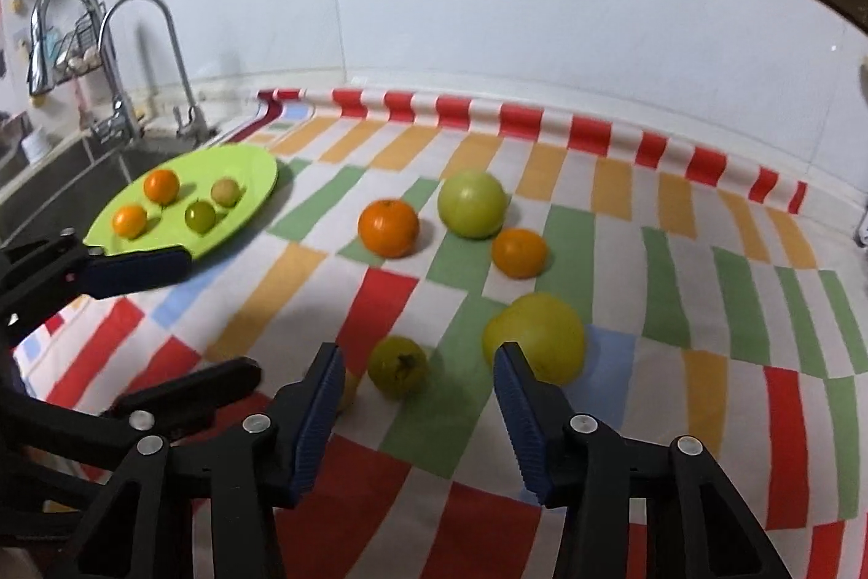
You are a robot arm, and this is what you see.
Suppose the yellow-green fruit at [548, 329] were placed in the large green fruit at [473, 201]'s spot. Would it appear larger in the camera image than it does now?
No
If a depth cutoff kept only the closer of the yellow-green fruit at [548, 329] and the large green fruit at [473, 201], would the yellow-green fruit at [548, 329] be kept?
Yes
